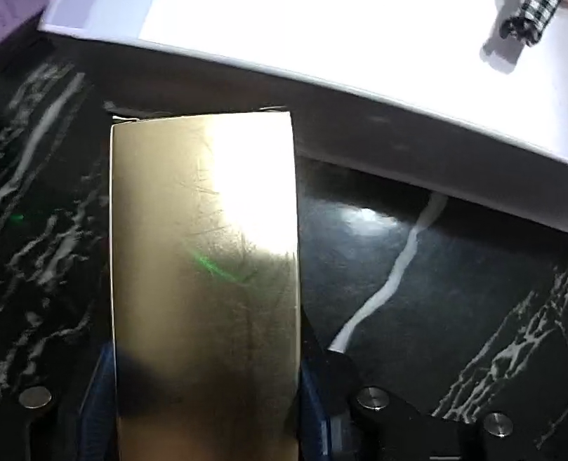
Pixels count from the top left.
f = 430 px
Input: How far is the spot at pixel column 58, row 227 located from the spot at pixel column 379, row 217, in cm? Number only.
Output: 11
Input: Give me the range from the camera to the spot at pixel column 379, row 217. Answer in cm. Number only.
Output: 14
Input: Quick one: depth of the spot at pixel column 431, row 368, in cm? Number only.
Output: 14
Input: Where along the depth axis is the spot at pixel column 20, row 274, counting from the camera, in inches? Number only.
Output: 5
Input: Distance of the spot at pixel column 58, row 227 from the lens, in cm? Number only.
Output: 14
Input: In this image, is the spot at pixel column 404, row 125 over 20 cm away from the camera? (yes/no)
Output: No.
